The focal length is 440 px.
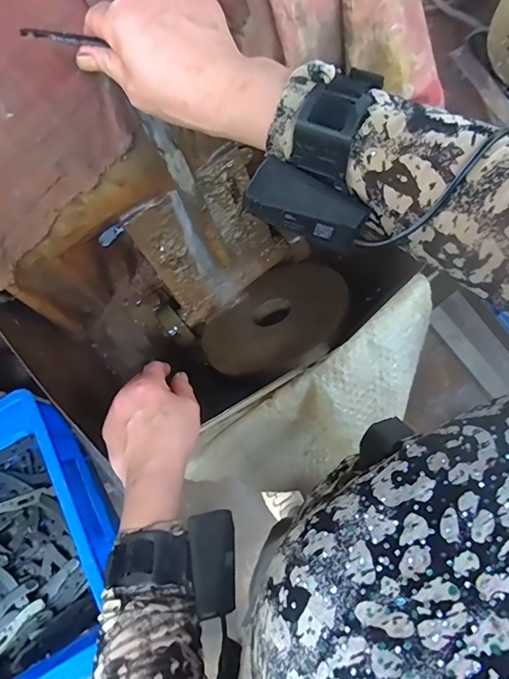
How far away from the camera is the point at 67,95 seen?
34.4cm

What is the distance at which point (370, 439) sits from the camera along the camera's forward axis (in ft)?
1.217

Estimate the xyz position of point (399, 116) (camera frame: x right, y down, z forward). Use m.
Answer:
(0.080, -0.124, 0.244)

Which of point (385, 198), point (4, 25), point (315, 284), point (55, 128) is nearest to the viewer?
point (385, 198)

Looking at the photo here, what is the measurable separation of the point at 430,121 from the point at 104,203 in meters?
0.303

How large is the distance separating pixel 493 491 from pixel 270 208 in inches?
7.43

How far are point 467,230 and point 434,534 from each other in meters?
0.156

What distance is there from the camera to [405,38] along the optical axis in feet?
1.439

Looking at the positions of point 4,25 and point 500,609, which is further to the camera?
point 4,25

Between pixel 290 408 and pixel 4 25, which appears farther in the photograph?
pixel 290 408

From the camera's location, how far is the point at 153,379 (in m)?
0.415

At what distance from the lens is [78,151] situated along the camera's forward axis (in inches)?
14.56

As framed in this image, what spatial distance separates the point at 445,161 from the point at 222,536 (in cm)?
29.2

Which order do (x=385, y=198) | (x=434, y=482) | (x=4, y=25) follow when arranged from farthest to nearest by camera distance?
(x=4, y=25)
(x=385, y=198)
(x=434, y=482)

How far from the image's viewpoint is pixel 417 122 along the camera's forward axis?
0.789 feet

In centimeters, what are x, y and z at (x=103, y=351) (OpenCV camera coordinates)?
(-22.0, 1.8, 64.9)

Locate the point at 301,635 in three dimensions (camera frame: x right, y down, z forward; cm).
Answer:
(2.1, 13.2, 19.6)

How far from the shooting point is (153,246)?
50.3cm

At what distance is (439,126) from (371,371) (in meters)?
0.379

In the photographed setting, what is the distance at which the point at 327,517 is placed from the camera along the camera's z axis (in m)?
0.233

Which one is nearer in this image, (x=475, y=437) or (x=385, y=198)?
(x=475, y=437)

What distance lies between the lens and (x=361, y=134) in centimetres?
24.9

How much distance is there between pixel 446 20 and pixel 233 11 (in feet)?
5.890
